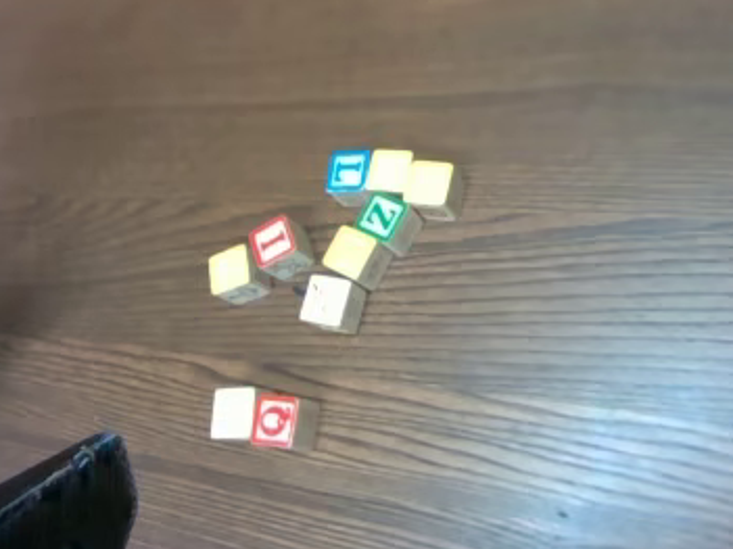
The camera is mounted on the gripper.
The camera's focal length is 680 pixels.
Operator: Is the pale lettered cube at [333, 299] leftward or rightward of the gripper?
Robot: left
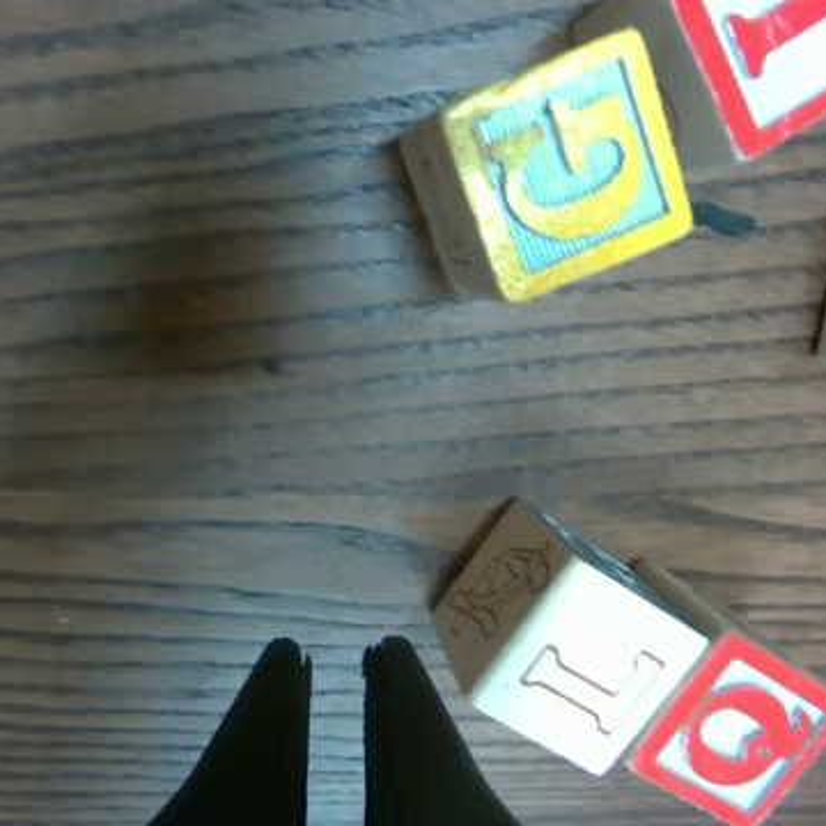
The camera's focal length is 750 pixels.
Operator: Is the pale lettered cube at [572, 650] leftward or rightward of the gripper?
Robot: right
